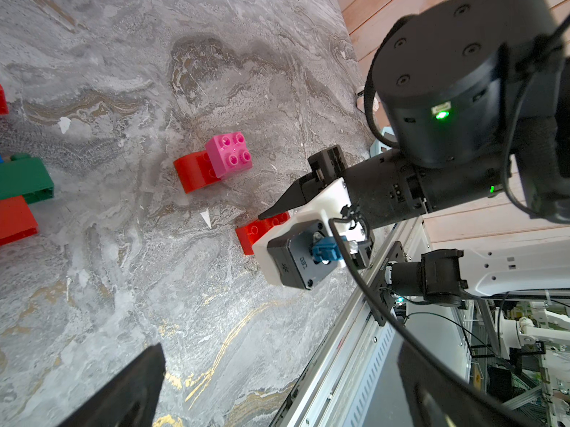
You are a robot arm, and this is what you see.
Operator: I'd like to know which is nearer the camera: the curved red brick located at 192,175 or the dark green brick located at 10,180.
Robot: the dark green brick
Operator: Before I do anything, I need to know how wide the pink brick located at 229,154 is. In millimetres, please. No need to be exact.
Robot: around 36 millimetres
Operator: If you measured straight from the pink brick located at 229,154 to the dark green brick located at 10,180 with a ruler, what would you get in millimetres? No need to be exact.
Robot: around 139 millimetres
